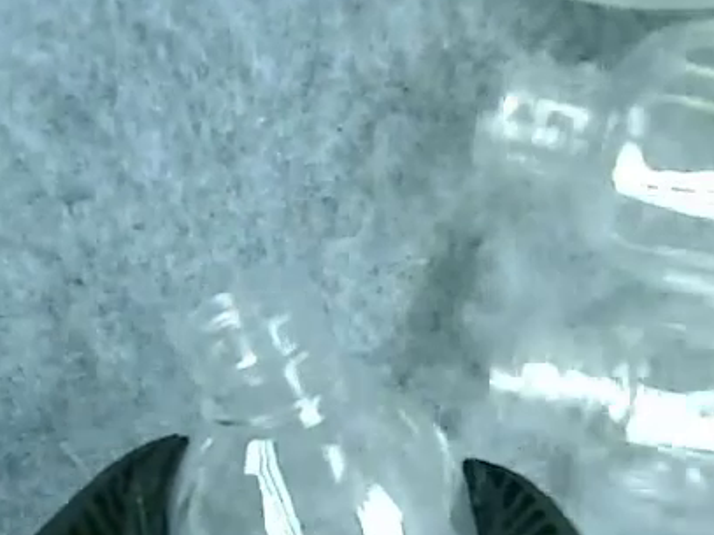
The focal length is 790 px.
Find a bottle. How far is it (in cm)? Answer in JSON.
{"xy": [707, 153], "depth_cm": 13.9}
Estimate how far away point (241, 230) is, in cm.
14.1
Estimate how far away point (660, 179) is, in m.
0.140
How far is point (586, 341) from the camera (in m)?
0.149
